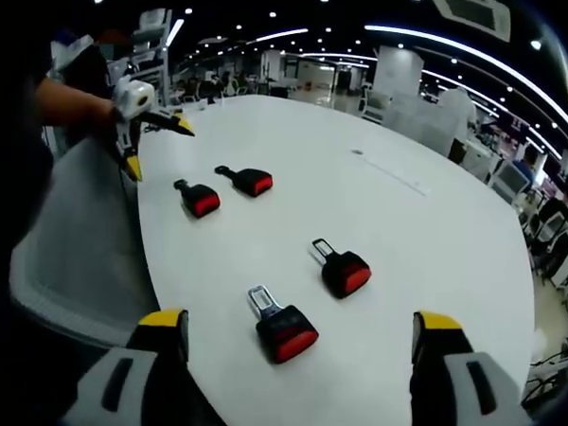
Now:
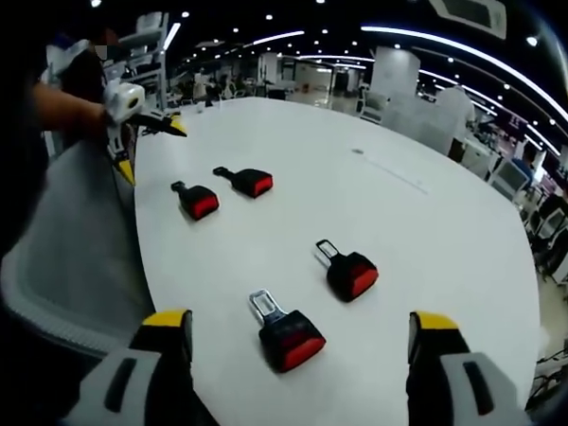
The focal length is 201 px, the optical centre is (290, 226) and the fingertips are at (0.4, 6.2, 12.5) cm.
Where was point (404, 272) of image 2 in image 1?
[398, 271]
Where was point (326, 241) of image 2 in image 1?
[322, 240]
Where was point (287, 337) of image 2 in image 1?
[283, 330]
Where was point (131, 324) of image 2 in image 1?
[133, 317]
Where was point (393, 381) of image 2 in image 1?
[389, 378]
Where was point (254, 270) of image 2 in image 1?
[252, 265]
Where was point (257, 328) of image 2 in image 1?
[254, 321]
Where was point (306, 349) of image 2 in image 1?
[300, 342]
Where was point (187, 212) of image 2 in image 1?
[189, 210]
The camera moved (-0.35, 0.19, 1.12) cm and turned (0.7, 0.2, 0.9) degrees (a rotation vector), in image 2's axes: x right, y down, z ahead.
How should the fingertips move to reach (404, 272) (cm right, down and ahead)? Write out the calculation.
Match in image 1: (398, 271)
Lens distortion: too large to triangulate
Depth ≈ 24.8 cm
Right of the camera ≈ 16.2 cm
Down from the camera ≈ 6.5 cm
Offset = (right, down, depth) − fingertips = (16.2, 6.5, 24.8) − (0.4, 6.2, 12.5) = (15.8, 0.3, 12.3) cm
Would the fingertips close on that exact spot? no
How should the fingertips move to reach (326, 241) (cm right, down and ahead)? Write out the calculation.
Match in image 1: (322, 240)
Lens distortion: small
Corrected for the turn = (322, 240) rotated by (-0.7, -0.2, -0.9) degrees = (322, 242)
Parallax in x = 322 − 326 = -4 px, too small to triangulate
Depth ≈ 27.1 cm
Right of the camera = (x − centre x) × depth ÷ focal length = (326 − 290) × 27.1 ÷ 201 = 4.9 cm
Down from the camera = (y − centre y) × depth ÷ focal length = (241 − 226) × 27.1 ÷ 201 = 2.0 cm
Offset = (right, down, depth) − fingertips = (4.9, 2.0, 27.1) − (0.4, 6.2, 12.5) = (4.5, -4.2, 14.6) cm
Would the fingertips close on that exact spot? no
